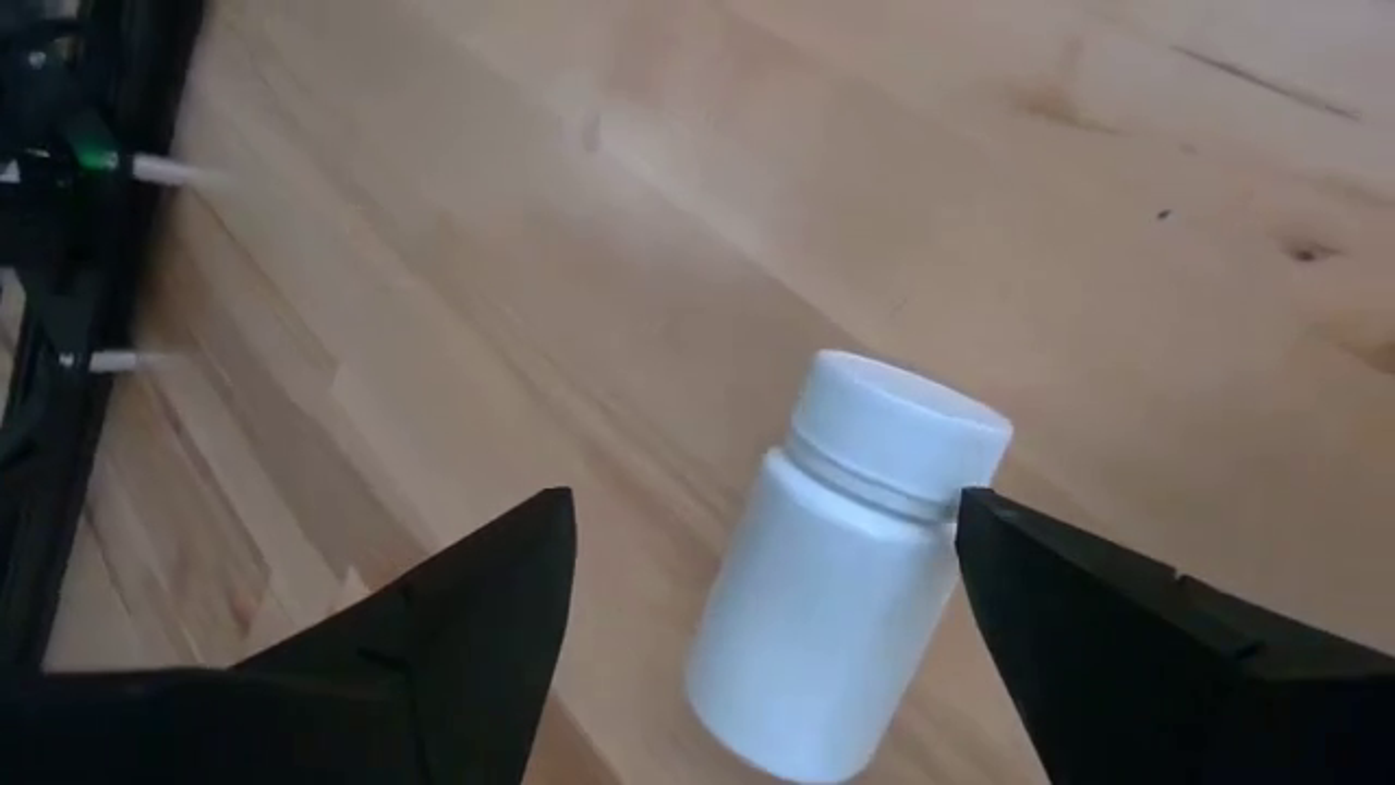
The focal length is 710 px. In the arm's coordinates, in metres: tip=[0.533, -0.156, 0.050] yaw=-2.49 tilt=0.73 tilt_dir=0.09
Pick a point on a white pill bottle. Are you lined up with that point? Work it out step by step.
White pill bottle: at (840, 572)
Spot straight below the gripper: (810, 505)
Offset right in the image ≈ 0.004 m
Offset up in the image ≈ -0.011 m
Image right, in the arm's axes = (cos(yaw), sin(yaw)) = (cos(-2.49), sin(-2.49)) = (-0.795, -0.606)
Image up, in the arm's axes = (-sin(yaw), cos(yaw)) = (0.606, -0.795)
Move = offset right × image right + offset up × image up = 0.004 × (-0.795, -0.606) + (-0.011) × (0.606, -0.795) = (-0.010, 0.006) m
Goal = tip + move = (0.533, -0.156) + (-0.010, 0.006) = (0.523, -0.150) m
Length of the move = √((-0.010)² + 0.006²) = 0.012 m
Lined up (within 0.02 m)? 0.012 < 0.02, so yes
